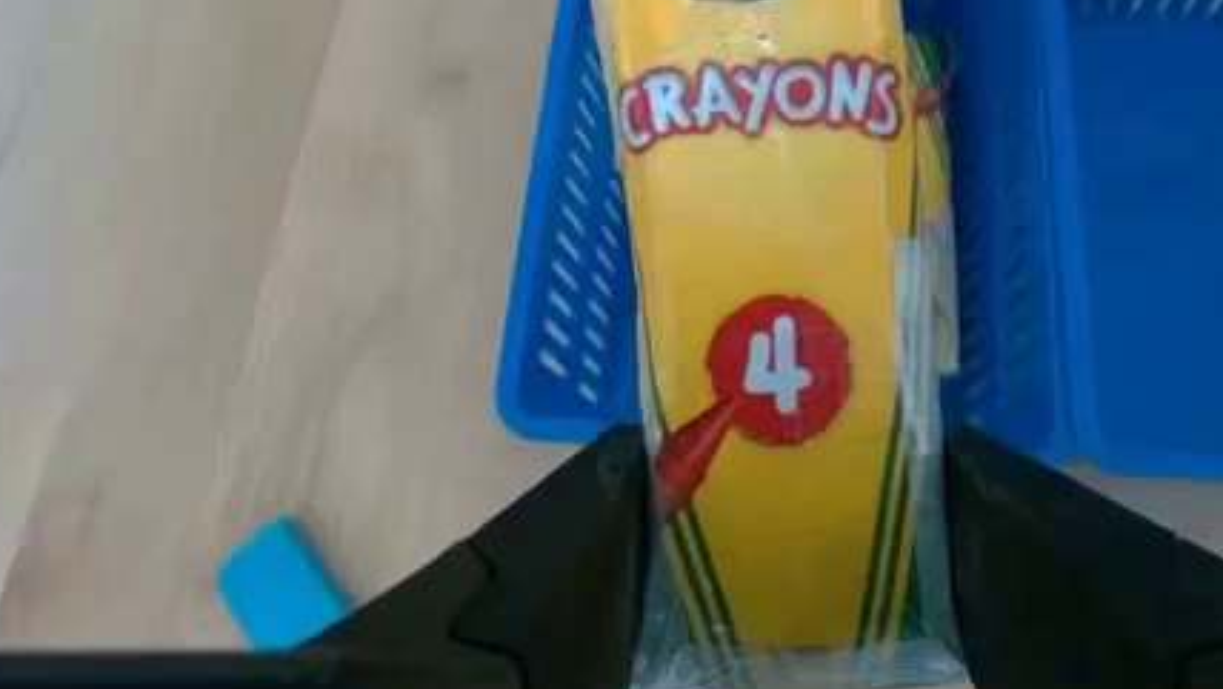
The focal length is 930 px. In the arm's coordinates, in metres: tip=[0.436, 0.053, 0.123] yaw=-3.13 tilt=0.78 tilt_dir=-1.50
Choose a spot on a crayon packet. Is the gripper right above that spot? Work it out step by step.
Crayon packet: at (764, 258)
Where the gripper would land: (781, 453)
Offset right in the image ≈ -0.002 m
Offset up in the image ≈ 0.013 m
Image right, in the arm's axes = (cos(yaw), sin(yaw)) = (cos(-3.13), sin(-3.13)) = (-1.000, -0.012)
Image up, in the arm's axes = (-sin(yaw), cos(yaw)) = (0.012, -1.000)
Move = offset right · image right + offset up · image up = -0.002 · (-1.000, -0.012) + 0.013 · (0.012, -1.000) = (0.002, -0.013) m
New position = tip + move = (0.436, 0.053) + (0.002, -0.013) = (0.438, 0.040) m
Length of the move = √(0.002² + (-0.013)²) = 0.013 m
Lined up (within 0.02 m)? 0.013 < 0.02, so yes
